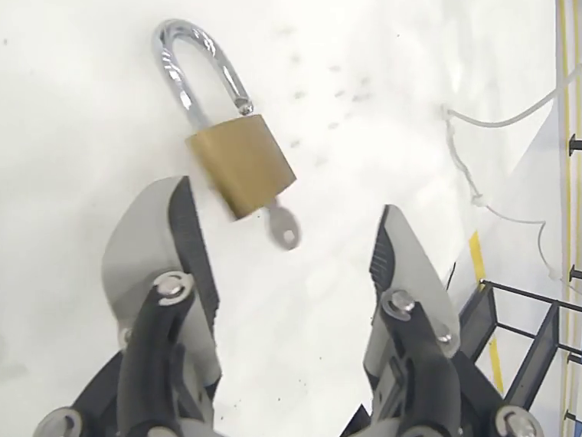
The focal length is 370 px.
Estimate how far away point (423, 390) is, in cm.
7.2
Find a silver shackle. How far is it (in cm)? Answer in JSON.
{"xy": [175, 29], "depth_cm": 13.8}
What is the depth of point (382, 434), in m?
0.066
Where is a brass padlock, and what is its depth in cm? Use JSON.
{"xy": [233, 147], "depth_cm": 14.7}
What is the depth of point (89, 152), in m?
0.128
